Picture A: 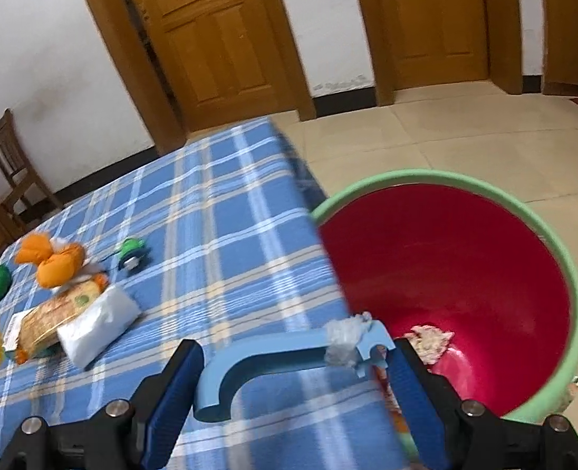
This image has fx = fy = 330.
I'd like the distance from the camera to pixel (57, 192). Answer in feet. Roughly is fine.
7 feet

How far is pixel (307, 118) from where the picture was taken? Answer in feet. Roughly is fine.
6 feet

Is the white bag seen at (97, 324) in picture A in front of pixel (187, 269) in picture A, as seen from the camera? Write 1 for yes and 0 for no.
1

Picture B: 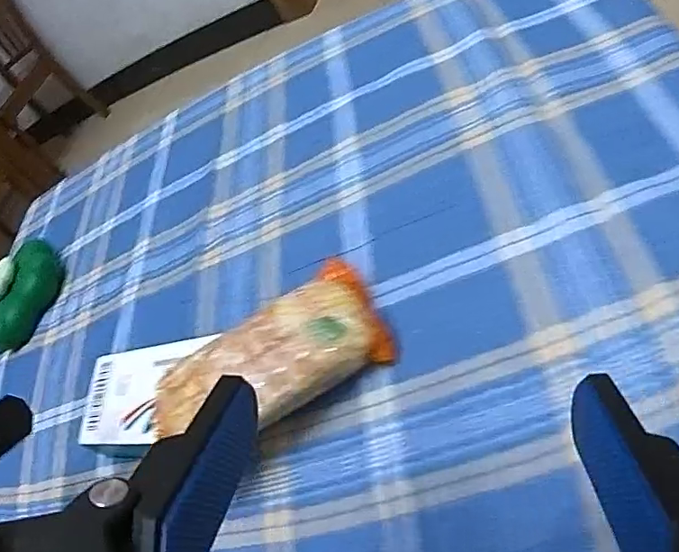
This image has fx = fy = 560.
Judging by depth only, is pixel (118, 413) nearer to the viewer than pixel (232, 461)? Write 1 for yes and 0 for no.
0

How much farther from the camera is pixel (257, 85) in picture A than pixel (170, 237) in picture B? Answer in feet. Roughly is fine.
5 feet

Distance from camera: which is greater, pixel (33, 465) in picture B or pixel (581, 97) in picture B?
pixel (33, 465) in picture B

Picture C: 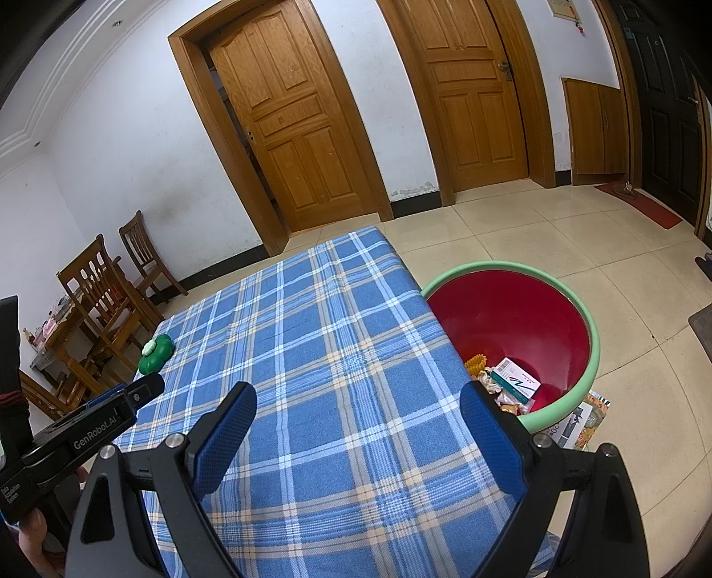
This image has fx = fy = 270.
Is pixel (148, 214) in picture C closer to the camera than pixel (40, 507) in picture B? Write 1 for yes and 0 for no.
0

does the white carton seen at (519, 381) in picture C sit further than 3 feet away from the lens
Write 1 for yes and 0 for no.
0

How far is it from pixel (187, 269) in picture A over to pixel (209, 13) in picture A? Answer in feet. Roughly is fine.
6 feet

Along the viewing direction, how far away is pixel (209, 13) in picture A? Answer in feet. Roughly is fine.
5 feet

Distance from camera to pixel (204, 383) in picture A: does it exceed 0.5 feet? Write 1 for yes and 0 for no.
0

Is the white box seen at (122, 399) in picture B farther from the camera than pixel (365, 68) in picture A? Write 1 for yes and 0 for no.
0

